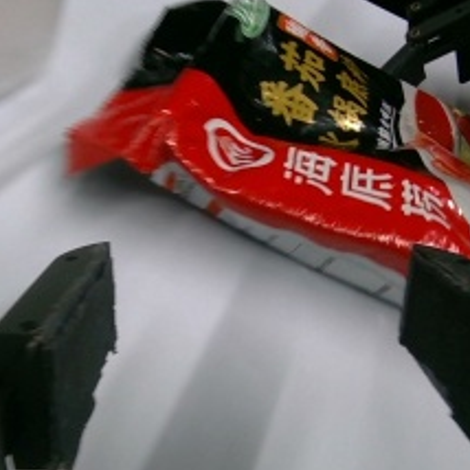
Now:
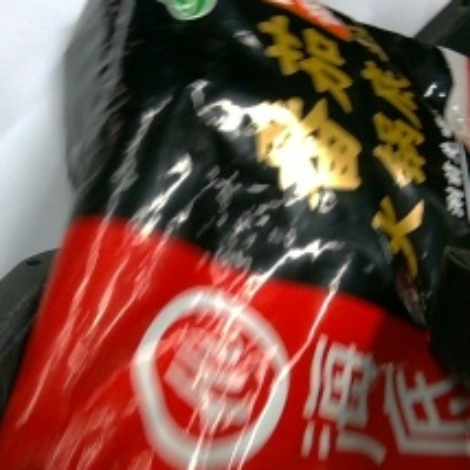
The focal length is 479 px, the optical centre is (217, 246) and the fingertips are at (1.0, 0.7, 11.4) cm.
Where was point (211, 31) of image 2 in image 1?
[257, 45]
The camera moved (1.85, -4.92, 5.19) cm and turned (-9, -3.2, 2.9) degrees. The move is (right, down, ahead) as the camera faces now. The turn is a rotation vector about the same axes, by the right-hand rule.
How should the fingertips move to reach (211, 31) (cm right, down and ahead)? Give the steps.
Match in image 1: (257, 45)
Lens distortion: small
With the camera's turn undone = (257, 45) rotated by (9, 3.2, -2.9) degrees = (276, -55)
Disparity in y = -55 - 31 = -86 px
Pixels from centre = -55 - 246 = -301 px
Depth = (focal length * move down - pixels from centre * move ahead) / disparity = (479 * (-4.92) - (-301) * 5.19) / (-86) = (-2356.68 - (-1562.19)) / (-86) = -794.49 / (-86) = 9.2 cm
Right of the camera = (x - centre x) * depth / focal length = (211 - 217) * 9.2 / 479 = -0.1 cm
Down from the camera = (y - centre y) * depth / focal length = (31 - 246) * 9.2 / 479 = -4.1 cm
Offset = (right, down, depth) - fingertips = (-0.1, -4.1, 9.2) - (1.0, 0.7, 11.4) = (-1.1, -4.8, -2.2) cm
Between the fingers? no
